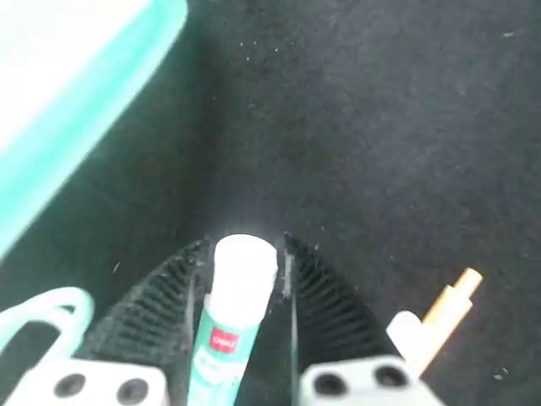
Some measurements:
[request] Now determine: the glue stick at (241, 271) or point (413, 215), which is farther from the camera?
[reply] point (413, 215)
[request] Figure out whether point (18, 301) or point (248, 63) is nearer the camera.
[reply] point (248, 63)
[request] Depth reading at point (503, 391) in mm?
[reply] 180
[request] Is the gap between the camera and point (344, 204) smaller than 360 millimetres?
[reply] yes
